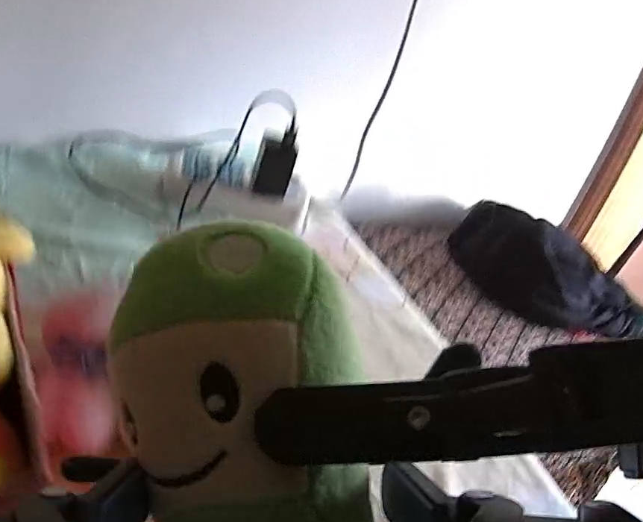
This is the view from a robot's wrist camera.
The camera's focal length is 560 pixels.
<question>Give the depth of the surface at (375,139) relative to the camera. Report lengths in cm.</question>
<answer>93.5 cm</answer>
<question>For the surface at (212,264) and the surface at (626,45), which is farther from the camera?</question>
<answer>the surface at (626,45)</answer>
<question>Looking at this photo, what's the depth of the surface at (61,214)? Report lengths in cm.</question>
<answer>53.5 cm</answer>
<question>Which is the far one, the surface at (588,165) or the surface at (512,253)?</question>
<answer>the surface at (588,165)</answer>
<question>Give me the range from the camera to the surface at (110,81). Report lengths in cm.</question>
<answer>65.3 cm</answer>
